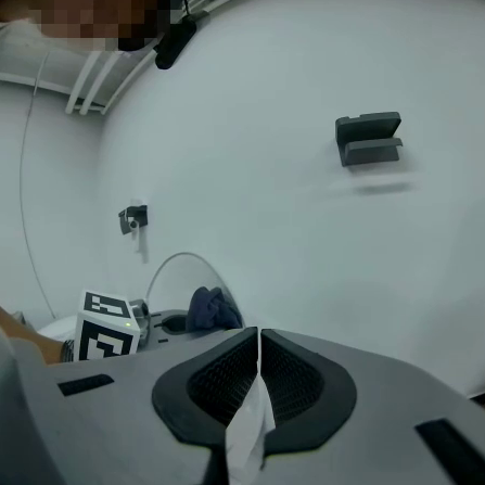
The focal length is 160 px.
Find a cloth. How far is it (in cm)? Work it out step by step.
Pixel: (208, 310)
Opposite edges: (188, 309), (233, 306)
Span in the image = sqrt((233 - 188)^2 + (309 - 306)^2) = 45 px
Real span ≈ 6.3 cm
Depth = focal length * real span / span in the image = 160 * 6.3 / 45 = 22.4 cm
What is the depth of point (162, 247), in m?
0.752
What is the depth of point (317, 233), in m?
0.460
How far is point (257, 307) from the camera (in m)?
0.565
